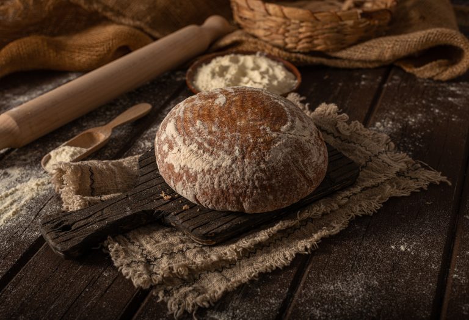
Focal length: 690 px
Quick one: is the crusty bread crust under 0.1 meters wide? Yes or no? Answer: No
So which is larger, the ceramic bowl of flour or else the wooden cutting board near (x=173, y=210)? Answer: wooden cutting board
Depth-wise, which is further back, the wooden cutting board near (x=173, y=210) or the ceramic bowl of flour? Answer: ceramic bowl of flour
